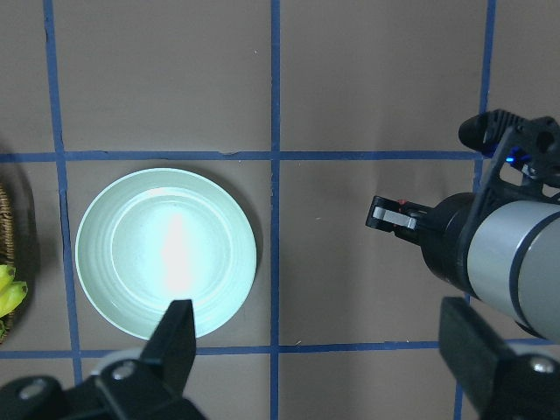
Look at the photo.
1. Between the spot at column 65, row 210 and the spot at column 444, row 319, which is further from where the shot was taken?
spot at column 65, row 210
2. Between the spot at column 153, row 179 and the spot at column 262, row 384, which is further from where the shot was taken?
spot at column 262, row 384
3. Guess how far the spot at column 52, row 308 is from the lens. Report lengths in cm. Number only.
48.1
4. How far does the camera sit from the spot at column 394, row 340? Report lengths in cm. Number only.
51.5
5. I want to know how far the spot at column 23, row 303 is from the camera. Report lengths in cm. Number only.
47.8
